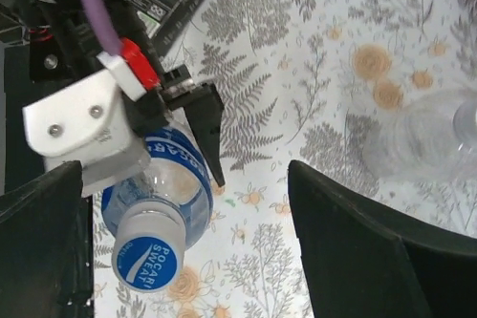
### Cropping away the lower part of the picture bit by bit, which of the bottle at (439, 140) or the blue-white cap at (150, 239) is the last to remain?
the bottle

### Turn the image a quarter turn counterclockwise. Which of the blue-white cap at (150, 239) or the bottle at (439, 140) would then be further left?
the bottle

